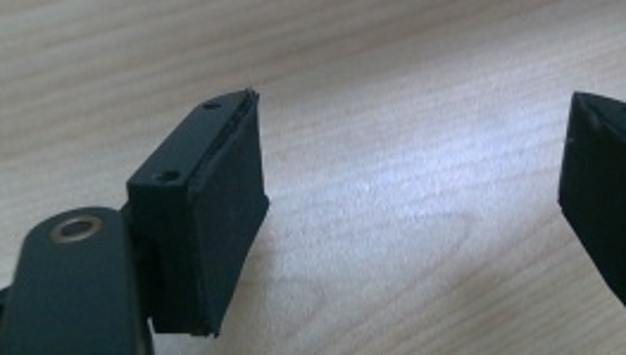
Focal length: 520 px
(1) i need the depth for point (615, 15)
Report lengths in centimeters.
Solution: 15.6 cm, roughly.
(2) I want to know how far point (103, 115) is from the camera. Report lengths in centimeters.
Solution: The camera is 13.3 cm from point (103, 115).
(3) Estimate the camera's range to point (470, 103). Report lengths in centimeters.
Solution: 13.9 cm.
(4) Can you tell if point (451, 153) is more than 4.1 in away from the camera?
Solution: Yes
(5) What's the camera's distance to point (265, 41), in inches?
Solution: The depth is 5.7 in.
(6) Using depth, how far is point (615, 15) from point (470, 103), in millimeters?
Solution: I get 67 mm.
